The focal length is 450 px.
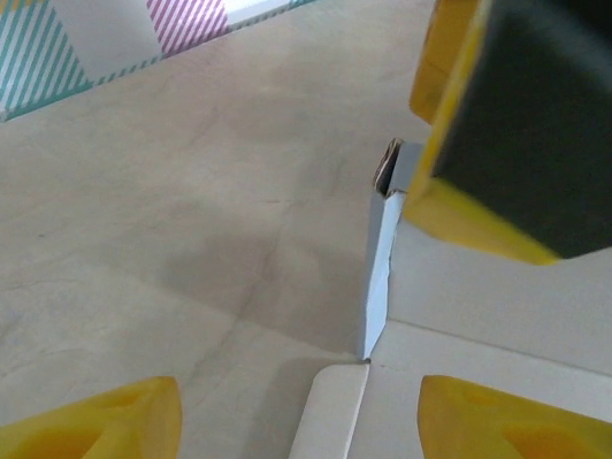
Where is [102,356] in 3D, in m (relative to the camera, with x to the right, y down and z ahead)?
(-0.122, 0.076, 0.266)

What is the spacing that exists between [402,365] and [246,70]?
0.337m

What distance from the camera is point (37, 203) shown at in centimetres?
35.5

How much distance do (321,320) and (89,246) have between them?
0.584 ft

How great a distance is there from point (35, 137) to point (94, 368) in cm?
25.9

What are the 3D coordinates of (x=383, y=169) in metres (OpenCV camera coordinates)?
(0.028, -0.022, 0.166)

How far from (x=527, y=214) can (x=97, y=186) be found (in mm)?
349

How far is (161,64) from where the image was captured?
0.480m

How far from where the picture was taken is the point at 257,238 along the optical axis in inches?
12.52

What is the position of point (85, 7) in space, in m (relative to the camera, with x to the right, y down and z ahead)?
(-0.219, -0.221, 0.440)

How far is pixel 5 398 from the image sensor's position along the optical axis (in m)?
0.252

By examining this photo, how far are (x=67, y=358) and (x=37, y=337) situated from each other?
1.11 inches

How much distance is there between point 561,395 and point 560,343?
1.07 inches

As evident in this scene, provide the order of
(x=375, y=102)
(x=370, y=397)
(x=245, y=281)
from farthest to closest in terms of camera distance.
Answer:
1. (x=375, y=102)
2. (x=245, y=281)
3. (x=370, y=397)

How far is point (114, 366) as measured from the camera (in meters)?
0.262

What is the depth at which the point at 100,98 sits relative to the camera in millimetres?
447

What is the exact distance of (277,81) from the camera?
0.446m

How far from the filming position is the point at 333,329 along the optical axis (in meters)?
0.270

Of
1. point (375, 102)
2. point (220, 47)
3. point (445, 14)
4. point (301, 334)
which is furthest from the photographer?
point (220, 47)

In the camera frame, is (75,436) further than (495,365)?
No

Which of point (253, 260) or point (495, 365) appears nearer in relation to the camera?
point (495, 365)

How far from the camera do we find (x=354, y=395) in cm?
24.4
